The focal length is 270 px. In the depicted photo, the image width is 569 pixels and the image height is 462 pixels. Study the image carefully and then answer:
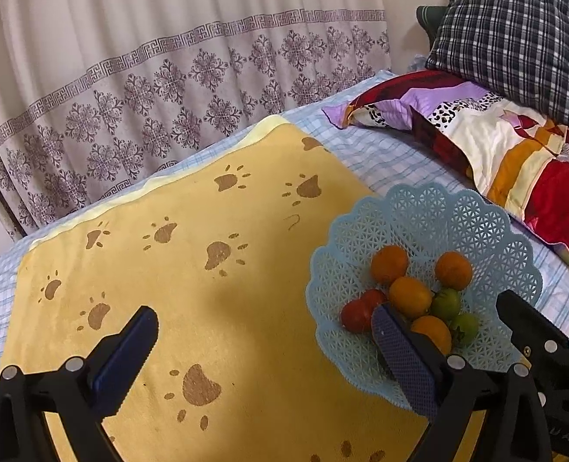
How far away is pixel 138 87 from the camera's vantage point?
62.6cm

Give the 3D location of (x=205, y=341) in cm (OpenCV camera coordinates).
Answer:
(-7.7, 11.1, 24.2)

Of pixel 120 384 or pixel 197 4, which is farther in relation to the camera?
pixel 197 4

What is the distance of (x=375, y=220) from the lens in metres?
0.265

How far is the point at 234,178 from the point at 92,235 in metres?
0.283

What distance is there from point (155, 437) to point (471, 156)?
1.615ft

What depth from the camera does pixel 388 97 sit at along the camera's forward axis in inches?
15.55

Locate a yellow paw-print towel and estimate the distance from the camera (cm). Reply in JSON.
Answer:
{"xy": [198, 274], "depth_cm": 30.6}

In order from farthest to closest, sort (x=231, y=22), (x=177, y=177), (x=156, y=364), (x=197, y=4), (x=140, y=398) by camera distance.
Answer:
(x=231, y=22) → (x=197, y=4) → (x=177, y=177) → (x=156, y=364) → (x=140, y=398)

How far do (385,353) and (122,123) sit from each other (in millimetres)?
786

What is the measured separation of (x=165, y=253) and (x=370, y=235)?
266 mm

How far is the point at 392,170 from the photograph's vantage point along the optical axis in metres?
0.385

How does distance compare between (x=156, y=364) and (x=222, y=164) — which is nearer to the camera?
(x=156, y=364)

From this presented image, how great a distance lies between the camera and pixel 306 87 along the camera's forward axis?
0.815 meters

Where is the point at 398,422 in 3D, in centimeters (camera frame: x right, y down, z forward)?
(9.2, 14.7, 15.4)

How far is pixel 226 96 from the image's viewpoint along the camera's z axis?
716 millimetres

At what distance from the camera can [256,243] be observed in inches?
12.68

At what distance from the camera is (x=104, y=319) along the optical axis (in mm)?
273
